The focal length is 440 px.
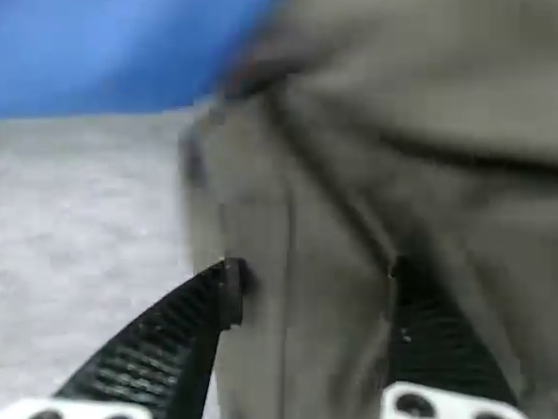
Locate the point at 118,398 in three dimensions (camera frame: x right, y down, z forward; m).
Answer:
(-0.029, 0.034, 0.079)

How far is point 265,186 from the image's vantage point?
0.406ft

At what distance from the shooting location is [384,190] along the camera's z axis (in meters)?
0.124

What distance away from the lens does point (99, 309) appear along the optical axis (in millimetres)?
135

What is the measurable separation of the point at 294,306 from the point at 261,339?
1.5cm

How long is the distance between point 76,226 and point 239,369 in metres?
0.066

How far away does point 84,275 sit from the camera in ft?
0.431

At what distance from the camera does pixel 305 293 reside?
0.132 meters

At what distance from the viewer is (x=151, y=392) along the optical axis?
0.265 ft

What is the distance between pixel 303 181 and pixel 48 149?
7.2 centimetres

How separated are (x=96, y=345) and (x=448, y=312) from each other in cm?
10.4

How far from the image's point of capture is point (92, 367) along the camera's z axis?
0.086m

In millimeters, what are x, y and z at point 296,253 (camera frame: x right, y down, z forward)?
(5, 13, 129)

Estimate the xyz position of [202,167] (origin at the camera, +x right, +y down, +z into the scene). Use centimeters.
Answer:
(-2.1, -1.2, 12.2)

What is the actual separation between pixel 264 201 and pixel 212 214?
1.5 cm

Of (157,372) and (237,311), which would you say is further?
(237,311)

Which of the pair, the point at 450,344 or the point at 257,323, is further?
the point at 257,323

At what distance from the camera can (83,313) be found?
0.135m

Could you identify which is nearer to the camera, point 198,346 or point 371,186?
point 198,346

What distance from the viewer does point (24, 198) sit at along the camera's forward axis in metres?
0.124

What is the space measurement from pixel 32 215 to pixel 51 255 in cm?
1.3
